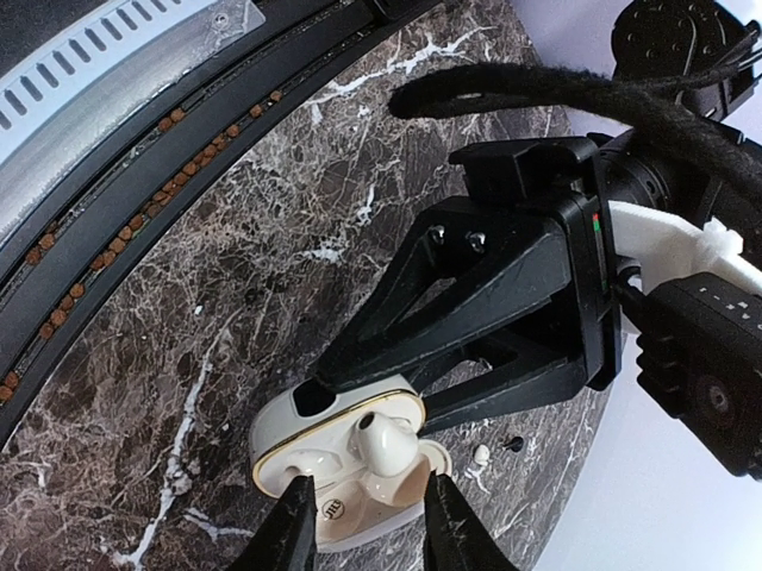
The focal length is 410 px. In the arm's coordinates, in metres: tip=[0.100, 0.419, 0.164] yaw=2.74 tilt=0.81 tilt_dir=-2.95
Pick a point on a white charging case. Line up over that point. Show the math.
White charging case: at (303, 433)
Where the gripper would land: (329, 469)
Offset right in the image ≈ -0.007 m
Offset up in the image ≈ 0.012 m
Image right, in the arm's axes = (cos(yaw), sin(yaw)) = (cos(2.74), sin(2.74)) = (-0.920, 0.391)
Image up, in the arm's axes = (-sin(yaw), cos(yaw)) = (-0.391, -0.920)
Move = offset right × image right + offset up × image up = -0.007 × (-0.920, 0.391) + 0.012 × (-0.391, -0.920) = (0.002, -0.014) m
Goal = tip + move = (0.100, 0.419) + (0.002, -0.014) = (0.102, 0.405) m
Distance to move = √(0.002² + (-0.014)²) = 0.014 m
Lined up before moving (within 0.02 m)? 0.014 < 0.02, so yes
